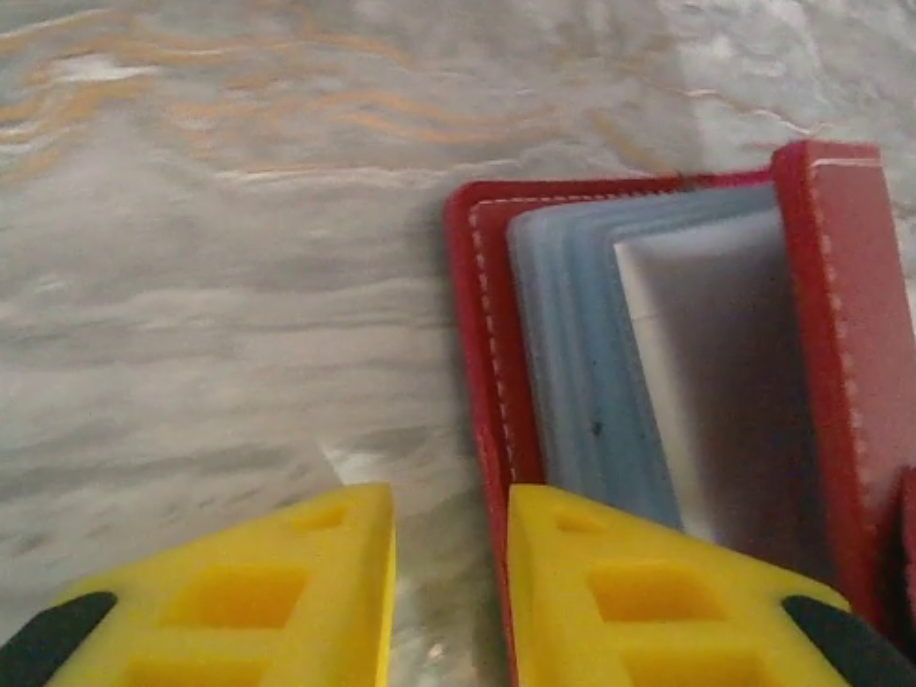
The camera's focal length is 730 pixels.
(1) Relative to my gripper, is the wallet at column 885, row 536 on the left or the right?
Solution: To grasp the wallet at column 885, row 536, the jaws have to slide right.
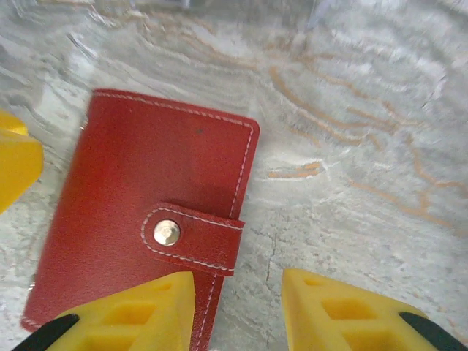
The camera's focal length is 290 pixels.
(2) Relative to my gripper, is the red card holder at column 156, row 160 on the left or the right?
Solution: To grasp the red card holder at column 156, row 160, the jaws have to slide left.
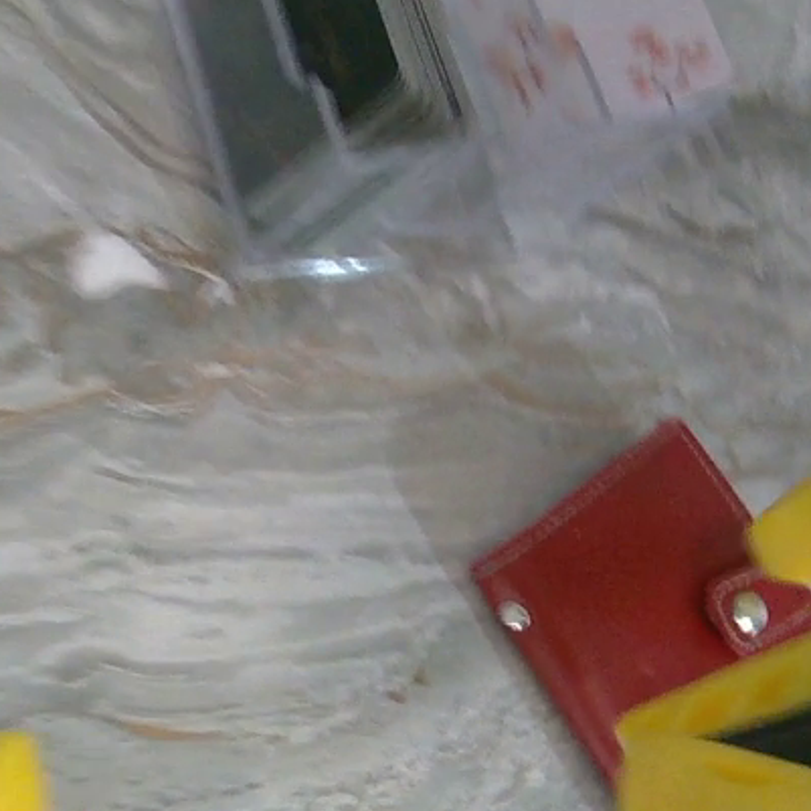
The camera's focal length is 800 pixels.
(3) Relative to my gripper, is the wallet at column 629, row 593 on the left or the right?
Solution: To grasp the wallet at column 629, row 593, the jaws have to slide right.
